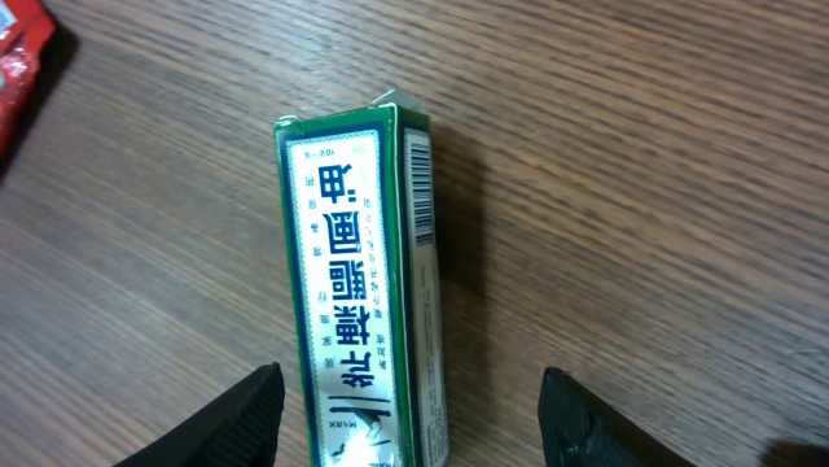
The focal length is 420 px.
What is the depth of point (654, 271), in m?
0.104
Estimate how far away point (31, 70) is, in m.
0.148
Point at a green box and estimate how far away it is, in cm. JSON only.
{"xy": [352, 155], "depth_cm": 9.2}
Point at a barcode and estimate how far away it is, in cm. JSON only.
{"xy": [421, 157], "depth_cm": 10.0}
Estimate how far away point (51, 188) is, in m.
0.158
